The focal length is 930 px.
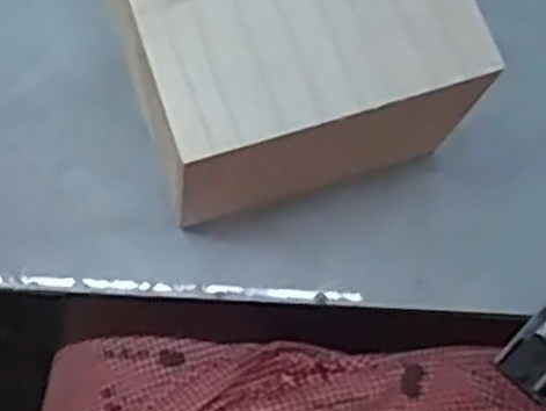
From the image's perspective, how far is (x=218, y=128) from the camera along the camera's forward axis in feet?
1.34

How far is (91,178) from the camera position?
1.741 feet

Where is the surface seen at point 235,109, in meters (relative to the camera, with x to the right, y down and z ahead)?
(-0.017, -0.043, 0.414)

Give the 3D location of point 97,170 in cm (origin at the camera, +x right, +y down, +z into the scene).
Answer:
(-10.2, -2.1, 53.0)

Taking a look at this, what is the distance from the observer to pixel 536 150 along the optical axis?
562 mm

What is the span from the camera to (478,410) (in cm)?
55.3

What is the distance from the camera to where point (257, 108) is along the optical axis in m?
0.41

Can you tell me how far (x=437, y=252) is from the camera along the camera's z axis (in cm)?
53.8

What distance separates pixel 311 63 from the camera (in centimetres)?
42.5

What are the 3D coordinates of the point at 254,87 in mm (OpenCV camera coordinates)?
(-9, -54, 418)

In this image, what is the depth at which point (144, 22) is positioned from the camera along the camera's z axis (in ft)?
1.37

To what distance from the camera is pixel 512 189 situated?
0.56 metres
